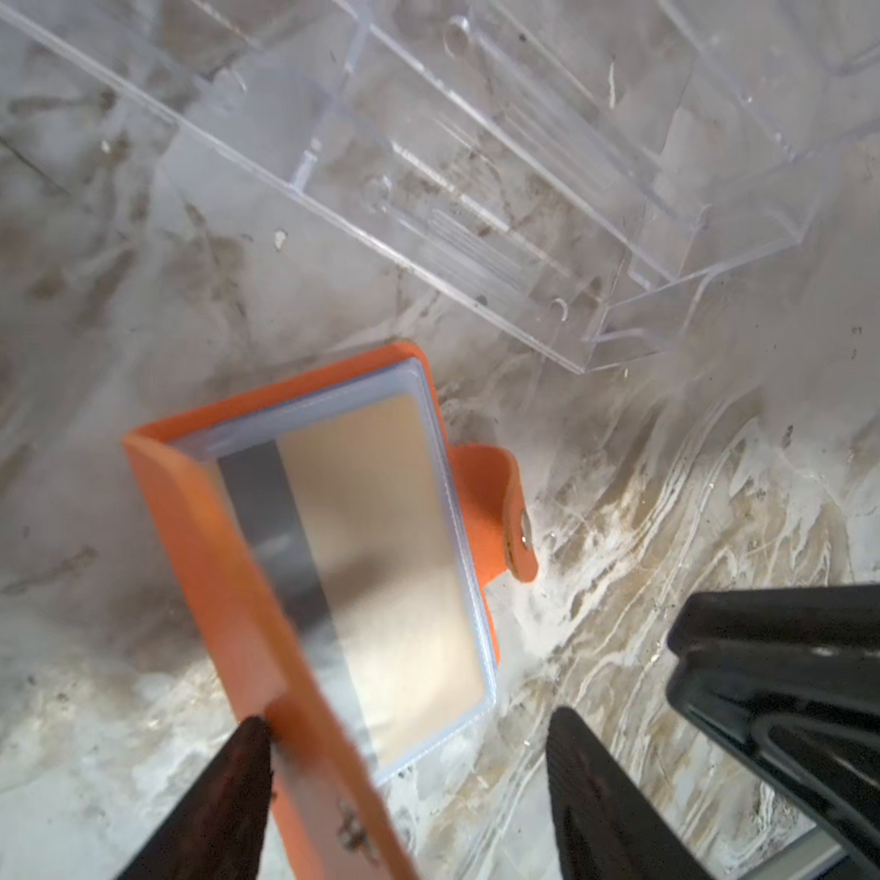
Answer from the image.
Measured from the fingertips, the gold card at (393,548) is four centimetres away.
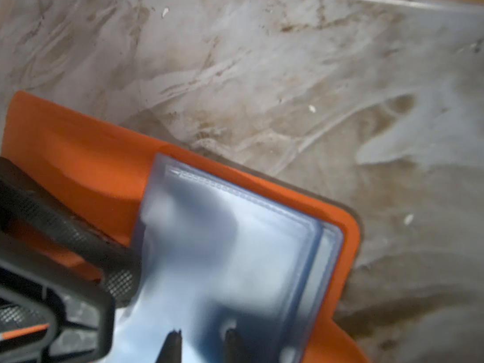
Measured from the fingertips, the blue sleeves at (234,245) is three centimetres away.
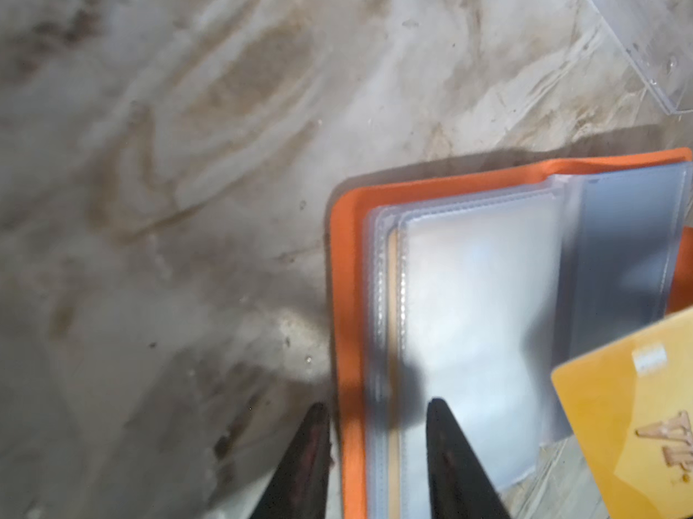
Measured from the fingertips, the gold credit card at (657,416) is nine centimetres away.
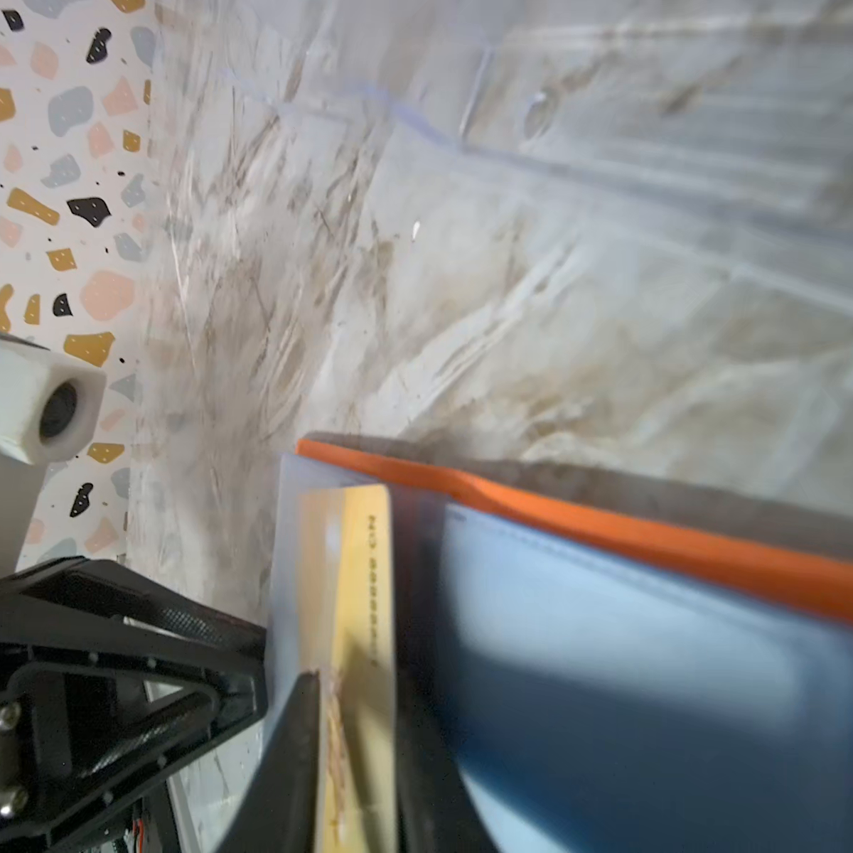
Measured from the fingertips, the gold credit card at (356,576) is two centimetres away.
